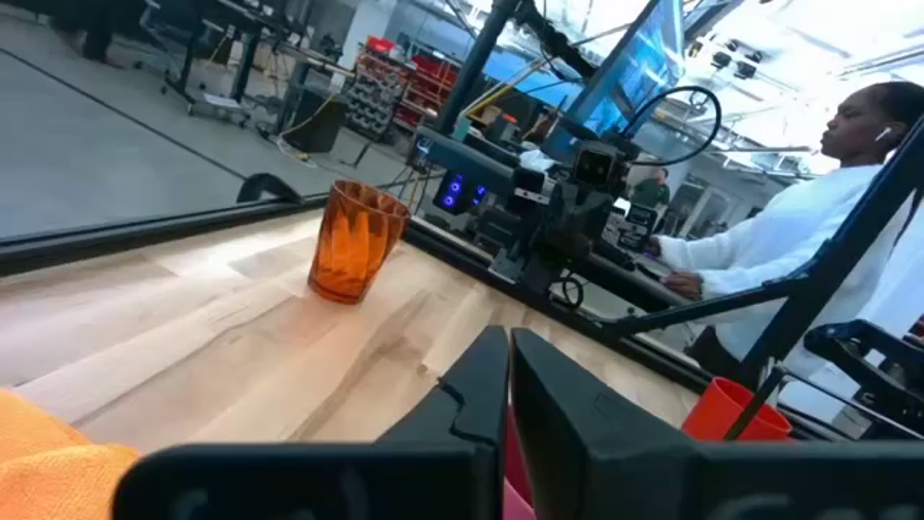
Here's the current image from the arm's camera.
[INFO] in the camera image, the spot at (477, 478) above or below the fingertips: below
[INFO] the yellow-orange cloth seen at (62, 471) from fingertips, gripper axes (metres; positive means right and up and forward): [-0.19, -0.10, +0.06]
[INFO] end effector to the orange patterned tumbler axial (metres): 0.37
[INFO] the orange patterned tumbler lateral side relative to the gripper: left
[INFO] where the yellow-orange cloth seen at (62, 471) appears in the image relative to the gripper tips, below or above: below
